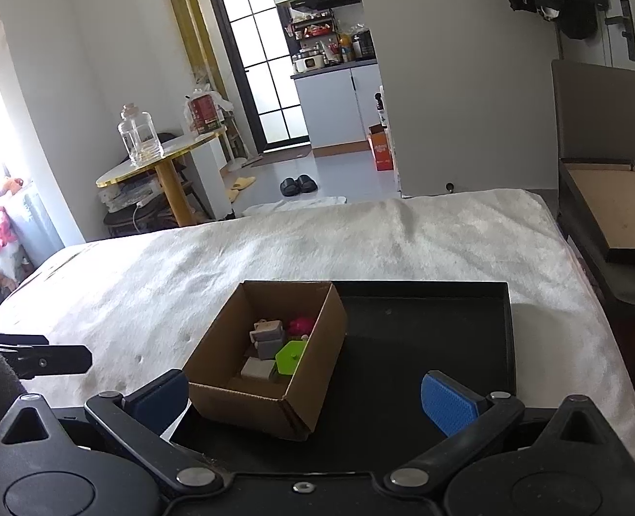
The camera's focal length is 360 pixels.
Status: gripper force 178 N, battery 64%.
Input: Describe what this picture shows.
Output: A gripper with blue pads reaches over a bed with a white cover, where a small cardboard box of colourful objects sits on a black tray, with a table and a kitchen area in the background.
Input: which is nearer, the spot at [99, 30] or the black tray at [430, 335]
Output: It looks like the black tray at [430, 335] is nearer.
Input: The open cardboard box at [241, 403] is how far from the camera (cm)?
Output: 35.4 cm.
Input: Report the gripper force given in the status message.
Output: The gripper force is 178 N.
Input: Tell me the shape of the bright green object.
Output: The bright green object is hexagonal.
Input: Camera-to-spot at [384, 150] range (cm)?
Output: Roughly 226.3 cm from the viewpoint.
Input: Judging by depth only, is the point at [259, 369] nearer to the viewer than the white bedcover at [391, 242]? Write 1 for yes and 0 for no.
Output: 1
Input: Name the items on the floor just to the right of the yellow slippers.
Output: A pair of dark shoes
